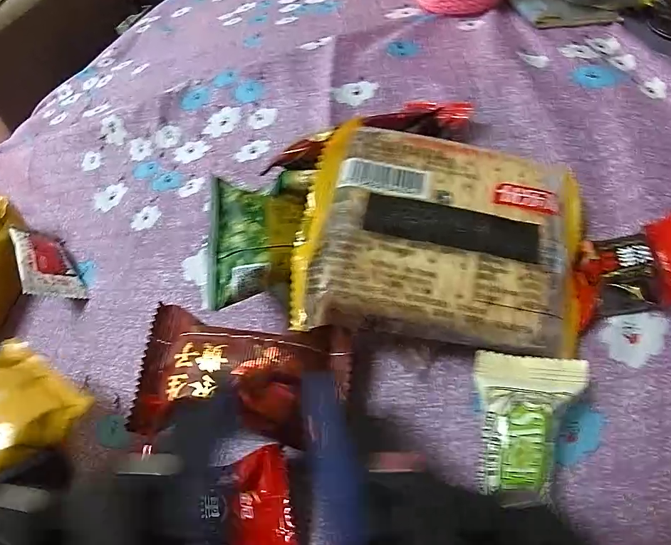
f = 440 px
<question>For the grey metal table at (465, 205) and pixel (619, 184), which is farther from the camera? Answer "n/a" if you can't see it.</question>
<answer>n/a</answer>
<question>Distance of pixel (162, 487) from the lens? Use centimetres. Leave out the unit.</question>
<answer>6.9</answer>
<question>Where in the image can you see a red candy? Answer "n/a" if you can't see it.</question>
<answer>(259, 504)</answer>
